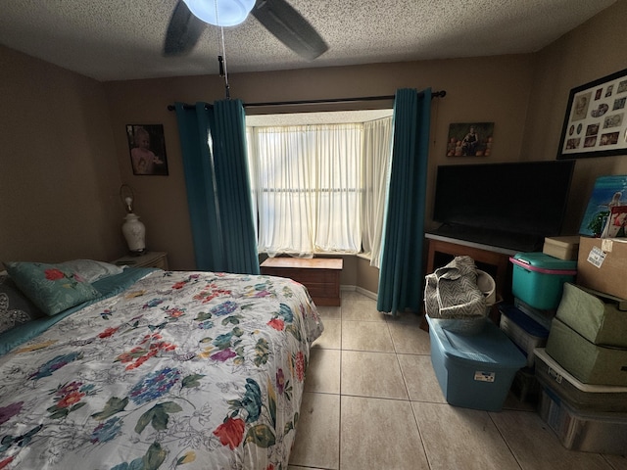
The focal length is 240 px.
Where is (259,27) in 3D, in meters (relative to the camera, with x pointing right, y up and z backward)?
(-0.37, 1.43, -1.65)

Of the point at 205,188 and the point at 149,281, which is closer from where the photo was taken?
the point at 149,281

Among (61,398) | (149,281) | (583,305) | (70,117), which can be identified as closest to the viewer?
(61,398)

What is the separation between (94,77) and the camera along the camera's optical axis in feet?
7.89

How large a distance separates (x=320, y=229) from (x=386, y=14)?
196 centimetres

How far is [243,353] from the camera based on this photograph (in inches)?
40.4

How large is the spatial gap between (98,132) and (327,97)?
236cm

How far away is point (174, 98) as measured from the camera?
2.48 metres

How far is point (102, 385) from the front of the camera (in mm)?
873

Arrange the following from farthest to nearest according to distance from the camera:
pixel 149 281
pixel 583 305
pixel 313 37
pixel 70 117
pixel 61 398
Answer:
pixel 70 117 → pixel 149 281 → pixel 313 37 → pixel 583 305 → pixel 61 398

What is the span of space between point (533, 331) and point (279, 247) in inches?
93.0

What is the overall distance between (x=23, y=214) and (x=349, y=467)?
285 centimetres

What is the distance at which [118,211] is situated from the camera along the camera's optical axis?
2.66 meters

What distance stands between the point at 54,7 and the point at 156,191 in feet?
5.16

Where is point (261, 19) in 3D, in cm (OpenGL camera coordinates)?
(-28, 115, -127)

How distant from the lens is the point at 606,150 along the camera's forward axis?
1.47 meters

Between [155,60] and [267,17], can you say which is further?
[155,60]

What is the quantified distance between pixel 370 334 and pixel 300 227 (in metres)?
1.41

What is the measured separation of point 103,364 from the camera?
98 cm

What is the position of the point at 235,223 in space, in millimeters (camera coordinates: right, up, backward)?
(-840, 121, -2576)

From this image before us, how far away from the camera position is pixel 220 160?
2438mm

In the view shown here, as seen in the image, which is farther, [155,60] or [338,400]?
[155,60]

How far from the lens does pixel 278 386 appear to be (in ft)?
3.38
